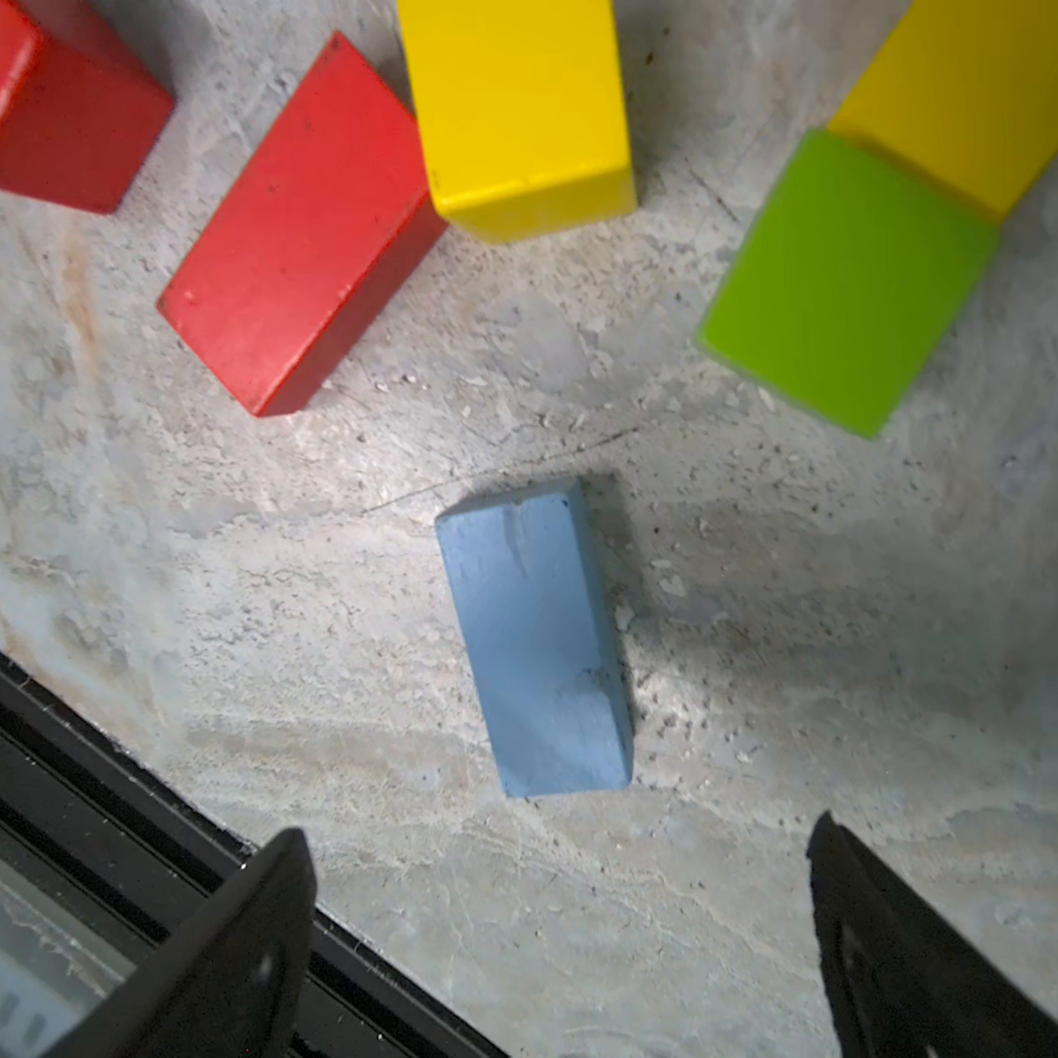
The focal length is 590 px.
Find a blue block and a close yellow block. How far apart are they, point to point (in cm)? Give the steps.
Blue block: pixel (518, 538), depth ~ 11.7 cm
Close yellow block: pixel (512, 63), depth ~ 8.5 cm
Gap in the image plane ~ 6.4 cm
Depth gap = 11.7 - 8.5 = 3.2 cm
Distance = sqrt(gap in the image plane**2 + depth gap**2) = sqrt(6.4**2 + 3.2**2) = 7.2 cm
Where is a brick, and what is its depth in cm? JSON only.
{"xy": [324, 226], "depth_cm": 10.9}
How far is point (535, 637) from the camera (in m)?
0.121
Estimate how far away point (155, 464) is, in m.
0.143
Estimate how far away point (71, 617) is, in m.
0.159
